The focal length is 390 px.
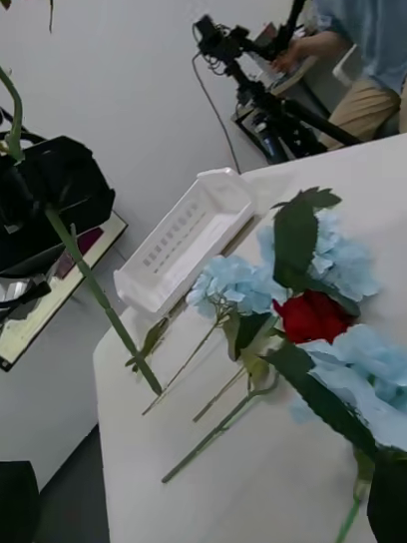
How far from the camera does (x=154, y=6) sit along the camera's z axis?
235.9 centimetres

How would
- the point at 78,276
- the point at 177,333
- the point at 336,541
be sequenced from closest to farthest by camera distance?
the point at 336,541, the point at 177,333, the point at 78,276

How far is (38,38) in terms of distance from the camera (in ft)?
7.371

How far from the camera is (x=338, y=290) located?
0.412 metres

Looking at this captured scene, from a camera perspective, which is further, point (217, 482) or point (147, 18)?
point (147, 18)

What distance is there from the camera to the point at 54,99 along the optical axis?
2356 millimetres

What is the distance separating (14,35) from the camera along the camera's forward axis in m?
2.212

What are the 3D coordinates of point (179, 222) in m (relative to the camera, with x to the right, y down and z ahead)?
(-0.067, -0.135, 1.078)

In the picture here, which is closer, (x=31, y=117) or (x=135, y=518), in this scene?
(x=135, y=518)

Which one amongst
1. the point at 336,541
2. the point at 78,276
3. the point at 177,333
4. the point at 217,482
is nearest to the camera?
the point at 336,541

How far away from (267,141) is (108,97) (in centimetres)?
152.6

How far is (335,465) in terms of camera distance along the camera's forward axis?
1.080 ft

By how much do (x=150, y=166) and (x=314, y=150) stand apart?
154.6 centimetres

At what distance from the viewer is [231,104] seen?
8.767ft

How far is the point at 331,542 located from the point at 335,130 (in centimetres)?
132.8

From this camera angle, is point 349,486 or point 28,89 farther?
point 28,89

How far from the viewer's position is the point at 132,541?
459 millimetres

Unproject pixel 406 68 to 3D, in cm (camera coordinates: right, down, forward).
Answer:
(62.7, -62.8, 122.4)

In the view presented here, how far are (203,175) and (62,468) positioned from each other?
2.532m

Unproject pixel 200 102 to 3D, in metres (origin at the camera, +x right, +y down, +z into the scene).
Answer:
(-0.024, -1.123, 2.611)

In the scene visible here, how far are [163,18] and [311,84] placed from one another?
1.085m

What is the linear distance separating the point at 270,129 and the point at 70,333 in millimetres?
1834

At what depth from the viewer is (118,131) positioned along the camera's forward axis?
250.6 centimetres
